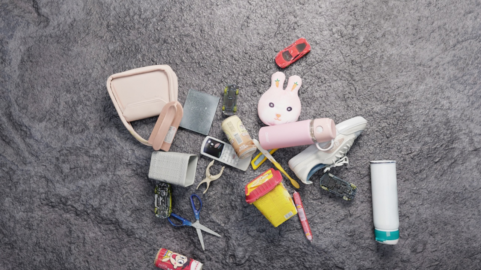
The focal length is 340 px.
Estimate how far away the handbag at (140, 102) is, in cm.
101.2
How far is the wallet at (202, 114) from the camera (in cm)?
102.0
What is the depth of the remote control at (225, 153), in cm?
100.6
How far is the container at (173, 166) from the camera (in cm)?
99.0
